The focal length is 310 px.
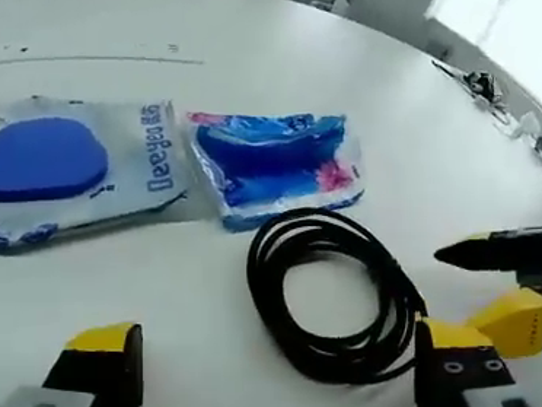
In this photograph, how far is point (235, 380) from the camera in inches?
5.32

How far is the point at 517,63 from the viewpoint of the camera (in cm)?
146.1

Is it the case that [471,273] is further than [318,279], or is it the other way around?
[471,273]

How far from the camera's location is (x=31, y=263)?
13.0 centimetres

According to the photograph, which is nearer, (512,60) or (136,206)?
(136,206)

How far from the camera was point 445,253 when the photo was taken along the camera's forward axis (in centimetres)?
20.4

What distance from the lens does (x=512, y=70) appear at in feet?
4.982

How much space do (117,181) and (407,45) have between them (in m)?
1.269

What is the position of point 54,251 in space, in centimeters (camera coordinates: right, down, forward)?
(-12.3, 2.8, 14.1)

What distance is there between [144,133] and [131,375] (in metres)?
0.165

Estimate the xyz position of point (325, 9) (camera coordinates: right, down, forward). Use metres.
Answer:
(0.476, -1.708, 2.296)

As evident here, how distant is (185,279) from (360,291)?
0.114 meters

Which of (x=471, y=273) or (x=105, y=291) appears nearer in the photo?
(x=105, y=291)

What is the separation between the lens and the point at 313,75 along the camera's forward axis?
1.377ft

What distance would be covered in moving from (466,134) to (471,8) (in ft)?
7.043

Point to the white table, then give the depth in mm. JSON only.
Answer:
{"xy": [168, 19], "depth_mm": 405}

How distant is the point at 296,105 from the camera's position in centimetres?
33.4

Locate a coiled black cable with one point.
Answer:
[335, 296]

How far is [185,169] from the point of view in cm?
18.5
